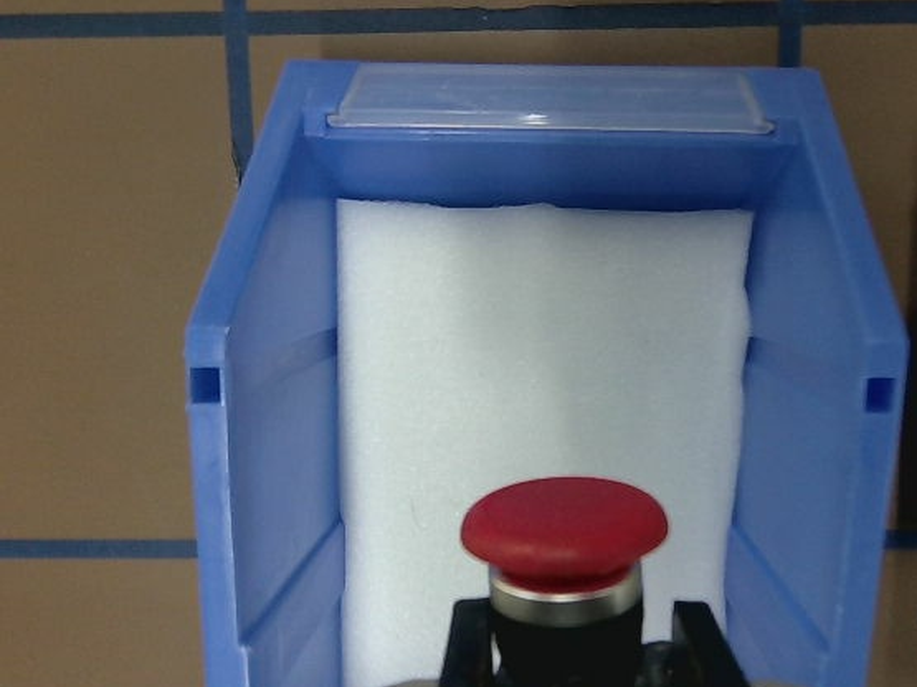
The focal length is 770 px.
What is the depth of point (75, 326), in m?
0.354
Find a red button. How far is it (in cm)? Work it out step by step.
Location: (555, 532)
Endpoints: (461, 535), (665, 535)
Span in pixels = 665 - 461 = 204 px
Actual span ≈ 4.1 cm
Depth = focal length * actual span / span in pixels = 770 * 4.1 / 204 = 15.5 cm
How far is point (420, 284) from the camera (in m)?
0.316
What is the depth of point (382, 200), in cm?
31.1
